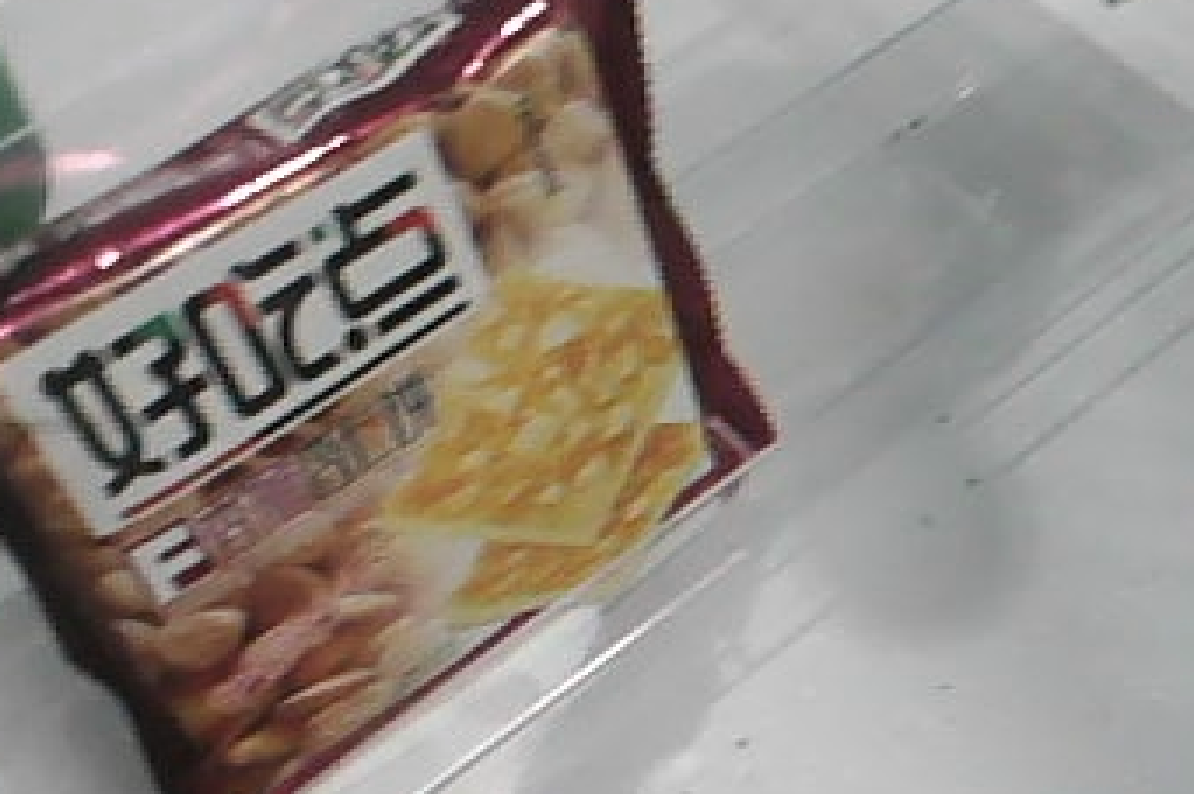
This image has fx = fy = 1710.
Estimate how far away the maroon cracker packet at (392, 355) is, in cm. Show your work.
Physical size ≈ 13.5 cm
Endpoints: (38, 592), (656, 180)
Apparent size = √((656 − 38)² + (592 − 180)²) = 743 px
Distance = focal length × physical size ÷ apparent size = 1710 × 13.5 ÷ 743 = 31.1 cm
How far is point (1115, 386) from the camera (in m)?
0.420
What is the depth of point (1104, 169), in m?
0.458
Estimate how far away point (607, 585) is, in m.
0.372
